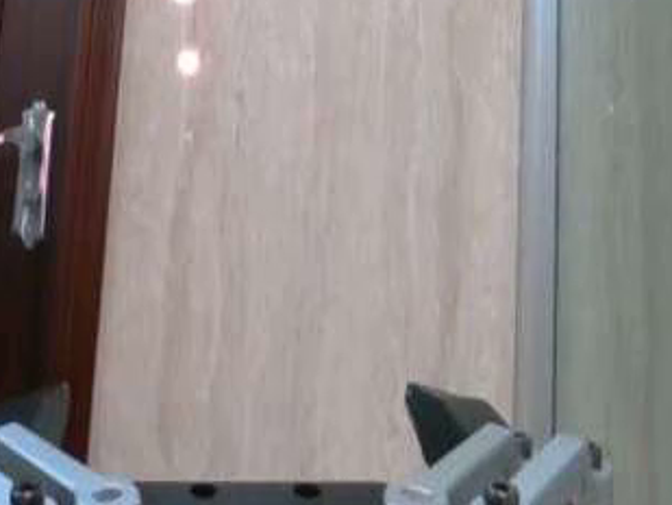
How far does the camera sit from the spot at pixel (x=405, y=96)? Answer: Around 36.5 inches.
is the spot at pixel (x=77, y=294) nearer to camera compared to the spot at pixel (x=516, y=14)
True or false? Answer: True.
From where this photo was taken, how far away is the spot at pixel (x=325, y=214)? Answer: It's about 35.2 inches away.
distance camera the spot at pixel (x=183, y=53) Answer: Looks like 34.4 inches.
How far away from the viewer does the spot at pixel (x=370, y=262) sit? Answer: Close to 35.5 inches.
20 inches — is the spot at pixel (x=351, y=414) closer than that to the camera? True or false? Answer: False.
